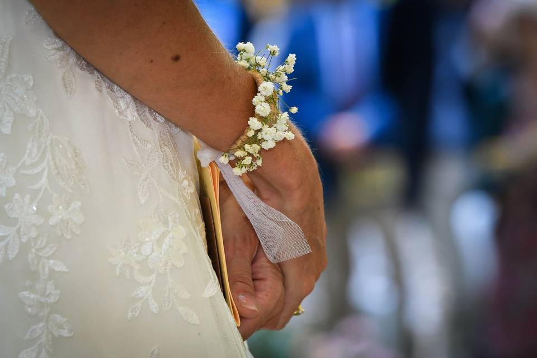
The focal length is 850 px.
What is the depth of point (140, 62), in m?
0.543
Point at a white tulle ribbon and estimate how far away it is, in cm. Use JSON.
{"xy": [261, 215], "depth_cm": 64.1}
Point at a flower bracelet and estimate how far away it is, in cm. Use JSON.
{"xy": [263, 107], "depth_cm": 60.5}
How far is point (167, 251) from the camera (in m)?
0.543
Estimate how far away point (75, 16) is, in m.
0.521
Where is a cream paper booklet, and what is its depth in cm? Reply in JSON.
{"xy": [214, 226], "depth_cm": 61.5}
